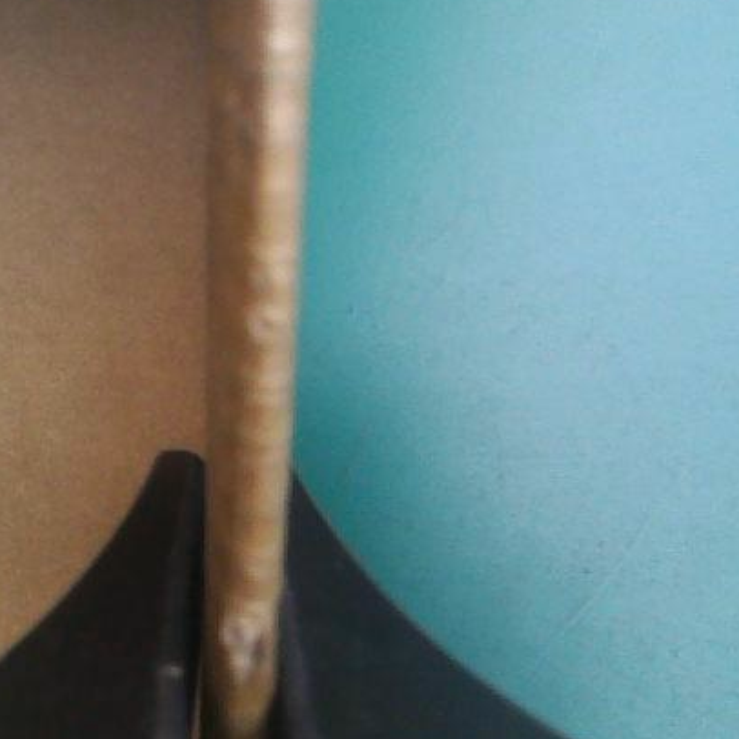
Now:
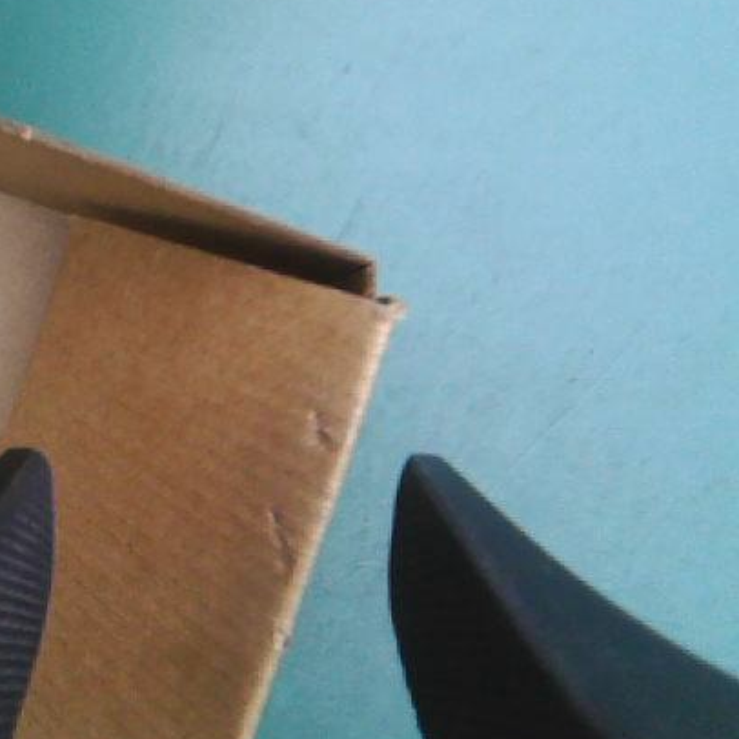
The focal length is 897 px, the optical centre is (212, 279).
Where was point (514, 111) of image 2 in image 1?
[517, 321]
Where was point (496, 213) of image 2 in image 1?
[510, 410]
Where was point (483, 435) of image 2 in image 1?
[521, 623]
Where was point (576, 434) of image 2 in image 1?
[615, 622]
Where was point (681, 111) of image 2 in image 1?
[677, 311]
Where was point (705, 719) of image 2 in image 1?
on the gripper
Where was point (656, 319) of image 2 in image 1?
[683, 505]
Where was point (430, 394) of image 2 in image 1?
[465, 581]
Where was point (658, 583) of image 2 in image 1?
out of view
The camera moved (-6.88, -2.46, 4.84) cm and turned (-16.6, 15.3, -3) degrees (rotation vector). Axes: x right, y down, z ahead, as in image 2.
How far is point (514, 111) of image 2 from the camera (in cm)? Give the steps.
In image 1: (517, 321)
Lens distortion: small
Without the rotation = (517, 321) rotated by (16.6, -15.3, 3) degrees = (274, 70)
Disparity in x = 274 - 514 = -240 px
Pixels from centre = 274 - 212 = 62 px
Depth = (focal length * move right - pixels from centre * move ahead) / disparity = (897 * (-6.88) - 62 * 4.84) / (-240) = (-6171.36 - 300.08) / (-240) = -6471.44 / (-240) = 27.0 cm
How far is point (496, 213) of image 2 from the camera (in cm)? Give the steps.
In image 1: (510, 410)
Lens distortion: small
Without the rotation = (510, 410) rotated by (16.6, -15.3, 3) degrees = (258, 155)
Disparity in x = 258 - 496 = -238 px
Pixels from centre = 258 - 212 = 46 px
Depth = (focal length * move right - pixels from centre * move ahead) / disparity = (897 * (-6.88) - 46 * 4.84) / (-238) = (-6171.36 - 222.64) / (-238) = -6394 / (-238) = 26.9 cm
